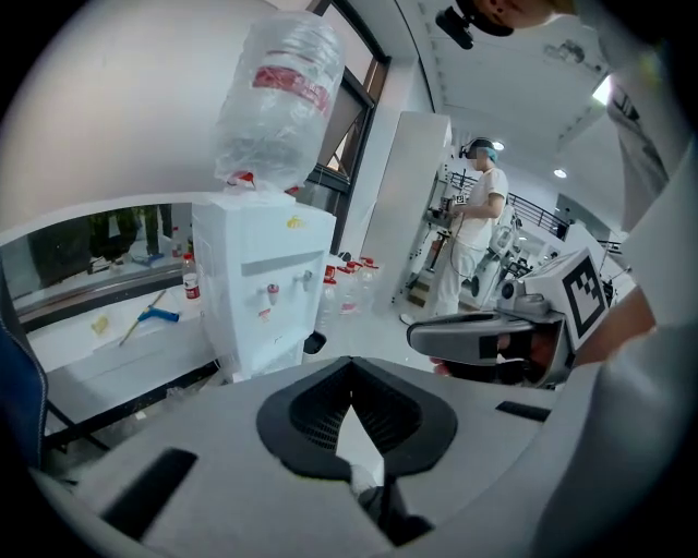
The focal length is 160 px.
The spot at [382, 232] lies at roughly 1401 mm from the camera.
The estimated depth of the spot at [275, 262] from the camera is 370 mm.
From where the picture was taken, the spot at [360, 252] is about 1550 mm away.
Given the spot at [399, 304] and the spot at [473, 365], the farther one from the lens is the spot at [399, 304].
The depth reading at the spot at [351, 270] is 1151 mm.
